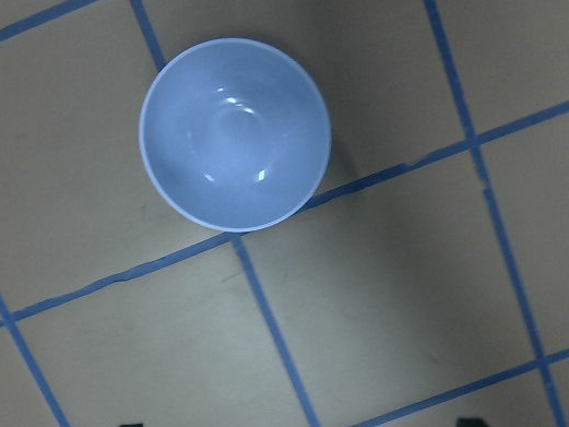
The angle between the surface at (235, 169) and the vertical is 84°.
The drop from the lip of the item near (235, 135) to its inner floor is 63 mm.
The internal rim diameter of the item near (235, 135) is 144 mm.
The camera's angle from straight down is 8°.
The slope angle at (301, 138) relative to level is 62°.
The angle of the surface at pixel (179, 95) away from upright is 27°.
